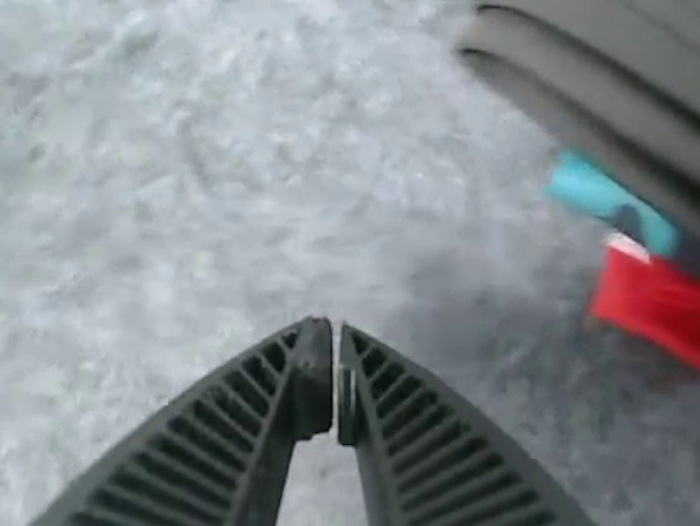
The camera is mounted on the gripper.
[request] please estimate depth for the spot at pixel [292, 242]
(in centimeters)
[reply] approximately 18.7 centimeters
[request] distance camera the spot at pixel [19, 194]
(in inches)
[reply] approximately 7.7 inches
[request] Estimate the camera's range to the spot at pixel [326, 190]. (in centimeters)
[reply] approximately 18.9 centimeters
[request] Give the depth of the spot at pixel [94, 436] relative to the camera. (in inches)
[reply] approximately 7.0 inches
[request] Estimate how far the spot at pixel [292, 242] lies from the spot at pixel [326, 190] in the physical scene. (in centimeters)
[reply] approximately 1.6 centimeters
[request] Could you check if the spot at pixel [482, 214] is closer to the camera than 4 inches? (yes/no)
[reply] no
